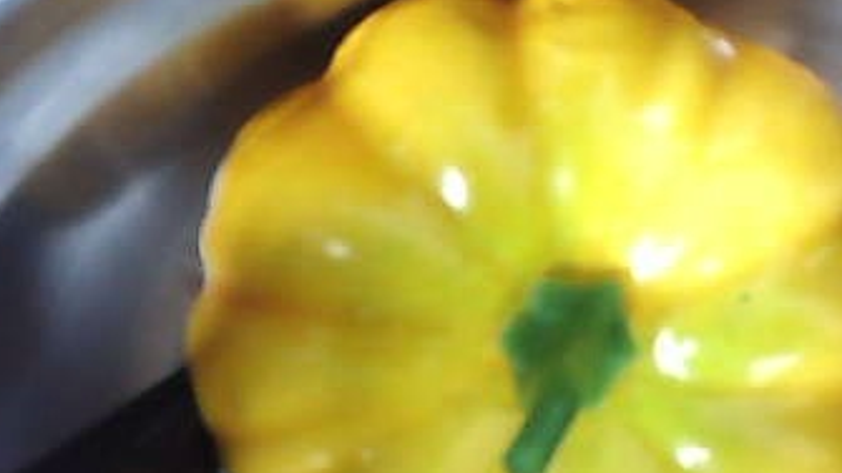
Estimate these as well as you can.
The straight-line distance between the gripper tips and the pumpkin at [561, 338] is 29mm.
